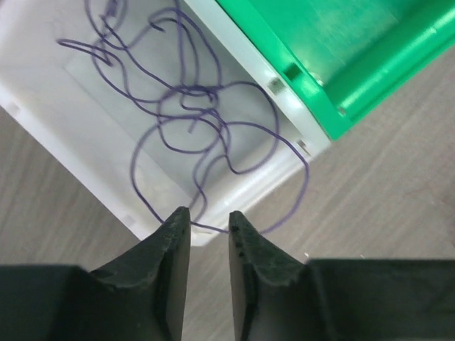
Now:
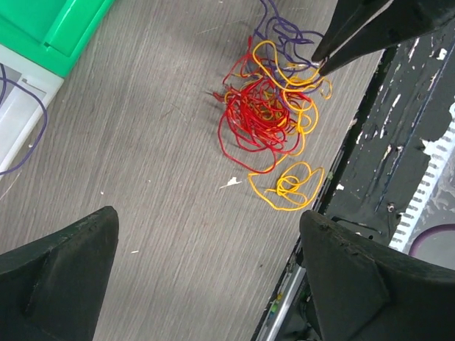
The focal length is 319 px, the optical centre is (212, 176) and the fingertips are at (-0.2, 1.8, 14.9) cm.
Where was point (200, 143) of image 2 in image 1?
[438, 232]
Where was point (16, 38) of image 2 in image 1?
[326, 108]
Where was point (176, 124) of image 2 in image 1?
[420, 205]
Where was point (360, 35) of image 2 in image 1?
out of view
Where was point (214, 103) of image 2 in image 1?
out of view
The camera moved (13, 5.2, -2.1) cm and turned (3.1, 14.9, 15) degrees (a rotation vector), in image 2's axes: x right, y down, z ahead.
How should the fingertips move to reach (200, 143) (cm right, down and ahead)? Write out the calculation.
Same point in image 1: (438, 232)
Lens distortion: small
Corrected for the turn = (438, 232) rotated by (-3.1, -14.9, -15) degrees = (340, 198)
Disparity in x = 340 - 200 = 140 px
Pixels from centre = 340 - 212 = 128 px
Depth = (focal length · move right - pixels from centre · move ahead) / disparity = (319 · 13 - 128 · (-2.1)) / 140 = (4147 - (-268.8)) / 140 = 4415.8 / 140 = 31.5 cm
Right of the camera = (x - centre x) · depth / focal length = (200 - 212) · 31.5 / 319 = -1.2 cm
Down from the camera = (y - centre y) · depth / focal length = (143 - 176) · 31.5 / 319 = -3.3 cm
From the fingertips = (right, down, depth) - fingertips = (-1.2, -3.3, 31.5) - (-0.2, 1.8, 14.9) = (-1.0, -5.1, 16.6) cm
Between the fingers? no
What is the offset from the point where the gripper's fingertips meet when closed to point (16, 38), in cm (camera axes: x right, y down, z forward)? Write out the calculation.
Same point in image 1: (326, 108)
Lens distortion: small
Corrected for the turn = (326, 108) rotated by (-3.1, -14.9, -15) degrees = (221, 114)
Disparity in x = 221 - 16 = 205 px
Pixels from centre = 221 - 212 = 9 px
Depth = (focal length · move right - pixels from centre · move ahead) / disparity = (319 · 13 - 9 · (-2.1)) / 205 = (4147 - (-18.9)) / 205 = 4165.9 / 205 = 20.3 cm
Right of the camera ≈ -12.7 cm
Down from the camera ≈ -8.9 cm
From the fingertips = (right, down, depth) - fingertips = (-12.7, -8.9, 20.3) - (-0.2, 1.8, 14.9) = (-12.5, -10.7, 5.4) cm
Between the fingers? no
